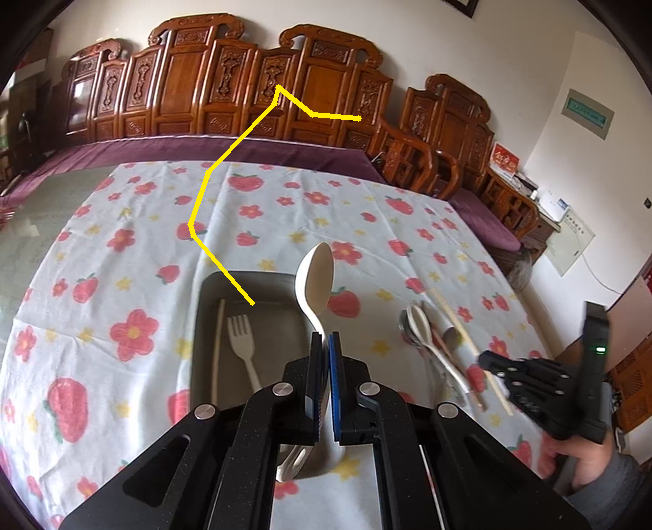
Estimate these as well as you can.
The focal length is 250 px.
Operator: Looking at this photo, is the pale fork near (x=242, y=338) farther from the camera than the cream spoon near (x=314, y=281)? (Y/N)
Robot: Y.
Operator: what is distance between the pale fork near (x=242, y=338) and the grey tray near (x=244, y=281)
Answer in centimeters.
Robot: Just about 6.4cm.
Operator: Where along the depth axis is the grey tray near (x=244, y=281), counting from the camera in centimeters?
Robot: Depth: 27.2cm.
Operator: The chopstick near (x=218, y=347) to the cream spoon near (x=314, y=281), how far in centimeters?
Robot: roughly 16.9cm
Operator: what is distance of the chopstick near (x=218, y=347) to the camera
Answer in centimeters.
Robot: About 24.8cm.
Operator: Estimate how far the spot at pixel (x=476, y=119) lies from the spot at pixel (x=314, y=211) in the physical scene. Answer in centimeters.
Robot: Looks like 142.9cm.
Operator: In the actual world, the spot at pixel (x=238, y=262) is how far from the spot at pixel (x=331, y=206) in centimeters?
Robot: Estimated: 25.2cm.
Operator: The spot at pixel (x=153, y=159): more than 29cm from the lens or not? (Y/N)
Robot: Y.
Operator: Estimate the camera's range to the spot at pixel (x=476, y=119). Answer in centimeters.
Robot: It's roughly 111.3cm from the lens.
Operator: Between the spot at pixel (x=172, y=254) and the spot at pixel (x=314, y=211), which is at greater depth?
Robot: Looks like the spot at pixel (x=314, y=211).
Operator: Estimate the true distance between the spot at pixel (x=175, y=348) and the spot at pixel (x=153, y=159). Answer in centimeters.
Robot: roughly 85.8cm
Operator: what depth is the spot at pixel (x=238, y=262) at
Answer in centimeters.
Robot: 34.3cm, roughly.
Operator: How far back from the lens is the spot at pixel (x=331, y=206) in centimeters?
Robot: 51.1cm, roughly.
